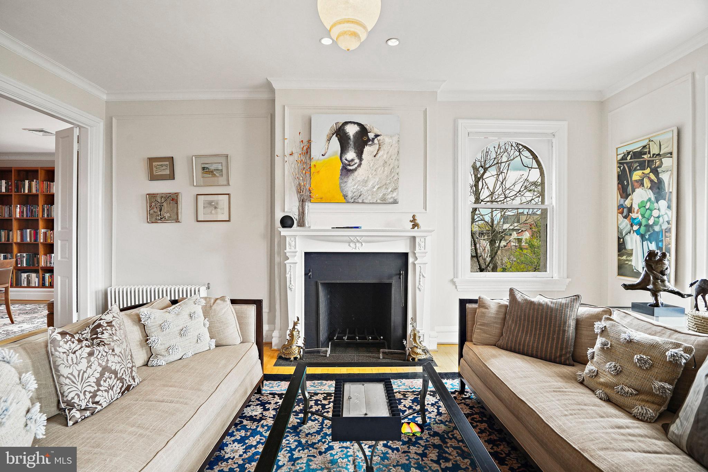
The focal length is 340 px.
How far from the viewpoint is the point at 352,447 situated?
142 cm

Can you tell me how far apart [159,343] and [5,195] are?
7.13 m

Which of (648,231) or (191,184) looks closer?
(648,231)

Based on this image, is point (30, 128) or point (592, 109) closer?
point (592, 109)

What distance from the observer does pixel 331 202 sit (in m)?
3.41

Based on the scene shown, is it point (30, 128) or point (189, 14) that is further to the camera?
point (30, 128)

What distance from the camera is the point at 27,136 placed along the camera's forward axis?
205 inches

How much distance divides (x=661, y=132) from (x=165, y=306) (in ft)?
13.6

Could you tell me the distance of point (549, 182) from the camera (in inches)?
146

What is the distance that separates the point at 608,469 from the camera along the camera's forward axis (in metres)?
1.14

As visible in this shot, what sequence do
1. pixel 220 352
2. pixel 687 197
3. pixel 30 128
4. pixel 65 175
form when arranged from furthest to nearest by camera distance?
pixel 30 128
pixel 65 175
pixel 687 197
pixel 220 352

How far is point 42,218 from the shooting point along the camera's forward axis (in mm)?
6312

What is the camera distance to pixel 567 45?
2719 mm

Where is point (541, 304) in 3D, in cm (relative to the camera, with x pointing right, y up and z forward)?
(119, -43, 216)

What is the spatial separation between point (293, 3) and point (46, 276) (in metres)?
7.01

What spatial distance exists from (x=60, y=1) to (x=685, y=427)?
3897 mm

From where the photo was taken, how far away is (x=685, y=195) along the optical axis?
107 inches

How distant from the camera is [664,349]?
1487mm

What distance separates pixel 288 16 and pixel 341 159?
132 cm

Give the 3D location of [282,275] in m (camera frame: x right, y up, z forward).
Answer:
(-0.72, -0.40, 3.45)

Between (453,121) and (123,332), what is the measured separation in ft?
11.0

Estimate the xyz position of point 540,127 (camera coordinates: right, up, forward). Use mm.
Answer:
(1968, 1149, 3598)

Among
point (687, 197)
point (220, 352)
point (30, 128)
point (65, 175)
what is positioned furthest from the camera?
point (30, 128)
